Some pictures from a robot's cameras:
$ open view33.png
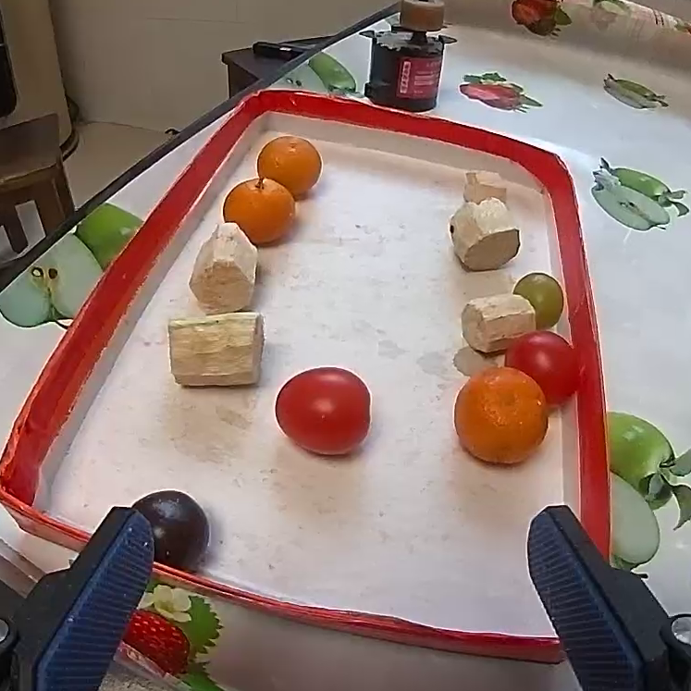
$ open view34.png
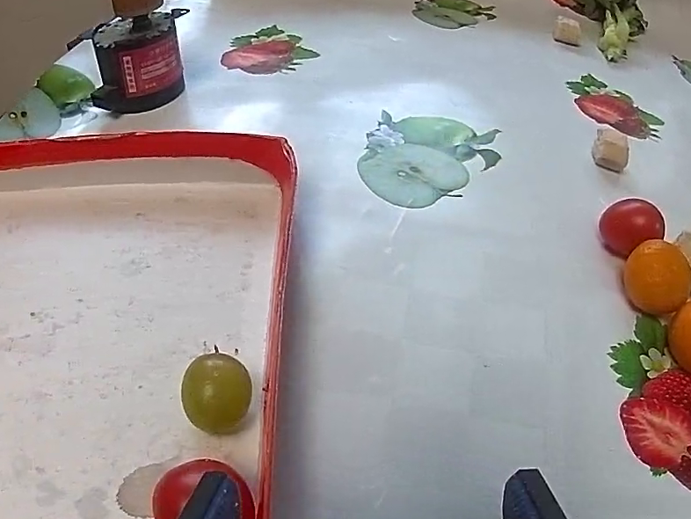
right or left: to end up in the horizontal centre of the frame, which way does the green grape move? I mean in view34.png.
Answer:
Right
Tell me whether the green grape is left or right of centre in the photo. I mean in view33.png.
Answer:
Right
